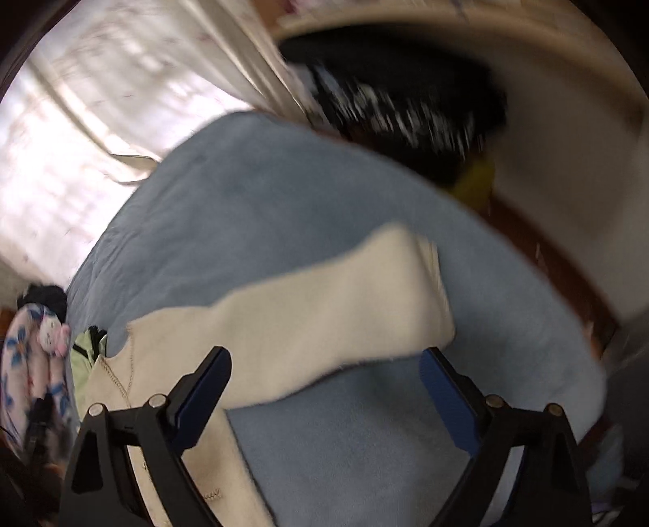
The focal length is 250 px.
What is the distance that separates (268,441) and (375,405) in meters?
0.14

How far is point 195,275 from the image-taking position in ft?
1.45

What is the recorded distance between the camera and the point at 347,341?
230mm

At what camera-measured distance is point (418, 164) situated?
1.774 feet

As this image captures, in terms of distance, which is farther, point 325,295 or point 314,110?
point 314,110

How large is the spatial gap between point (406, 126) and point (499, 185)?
0.46m

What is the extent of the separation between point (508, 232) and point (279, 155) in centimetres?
83.4

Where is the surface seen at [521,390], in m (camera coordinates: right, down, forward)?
(0.211, 0.119, 0.184)

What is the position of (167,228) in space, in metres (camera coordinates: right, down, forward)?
(-0.426, -0.138, 0.562)

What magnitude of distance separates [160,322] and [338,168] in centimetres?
45.7

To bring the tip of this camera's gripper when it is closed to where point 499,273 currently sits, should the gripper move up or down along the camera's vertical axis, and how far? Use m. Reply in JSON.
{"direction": "up", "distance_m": 0.044}

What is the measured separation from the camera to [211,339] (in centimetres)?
34.7

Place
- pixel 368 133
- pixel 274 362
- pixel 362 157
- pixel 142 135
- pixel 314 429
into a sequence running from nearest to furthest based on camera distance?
pixel 314 429 < pixel 274 362 < pixel 362 157 < pixel 368 133 < pixel 142 135

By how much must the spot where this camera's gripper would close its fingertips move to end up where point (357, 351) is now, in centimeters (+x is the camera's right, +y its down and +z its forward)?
(2.9, 3.0, 9.2)

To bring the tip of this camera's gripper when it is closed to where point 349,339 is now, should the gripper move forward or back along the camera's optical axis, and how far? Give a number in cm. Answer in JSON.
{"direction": "forward", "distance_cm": 10.0}

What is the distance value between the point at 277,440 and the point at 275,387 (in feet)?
0.23

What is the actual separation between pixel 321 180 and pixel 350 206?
9.3 centimetres

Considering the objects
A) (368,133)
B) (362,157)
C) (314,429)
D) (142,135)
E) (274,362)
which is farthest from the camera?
(142,135)

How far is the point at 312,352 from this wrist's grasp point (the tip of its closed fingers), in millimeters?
136

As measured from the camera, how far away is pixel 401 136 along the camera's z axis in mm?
523

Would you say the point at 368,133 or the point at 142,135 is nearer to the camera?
the point at 368,133

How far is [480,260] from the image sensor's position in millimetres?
269

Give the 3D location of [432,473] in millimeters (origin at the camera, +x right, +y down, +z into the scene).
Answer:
(107, 195, 175)

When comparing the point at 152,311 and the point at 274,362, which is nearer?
the point at 274,362

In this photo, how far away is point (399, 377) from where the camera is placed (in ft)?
0.80

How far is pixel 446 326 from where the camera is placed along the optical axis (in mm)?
233

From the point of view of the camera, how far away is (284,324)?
31.6cm
